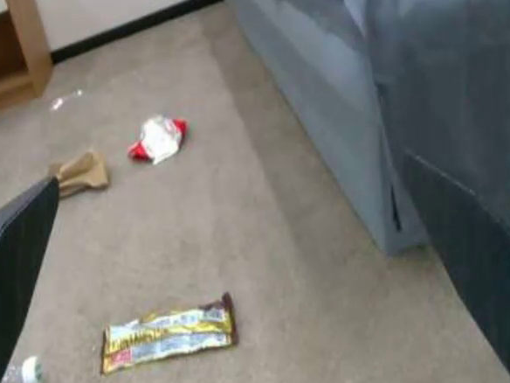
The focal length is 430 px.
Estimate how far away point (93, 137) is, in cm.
126.8
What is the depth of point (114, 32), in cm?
197.8
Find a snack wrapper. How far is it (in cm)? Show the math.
Location: (170, 334)
Endpoints: (102, 348), (235, 318)
Span in pixels = √((235 - 102)² + (348 - 318)²) = 136 px
True span ≈ 20.3 cm
Depth = focal length · true span / span in pixels = 430 · 20.3 / 136 = 64.2 cm
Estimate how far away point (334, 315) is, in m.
0.59
